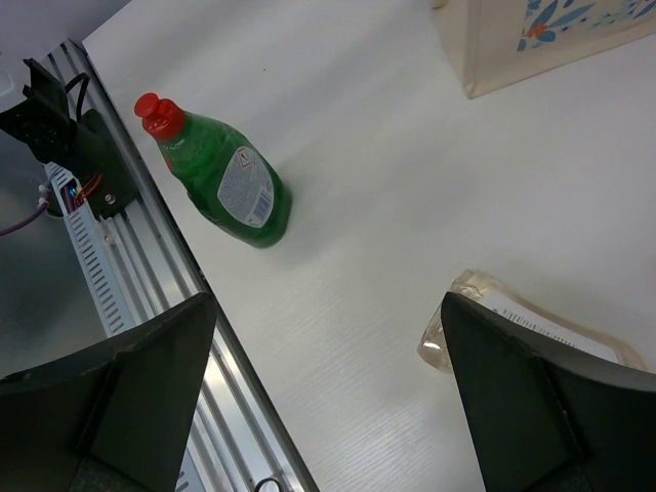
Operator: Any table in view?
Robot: Yes.
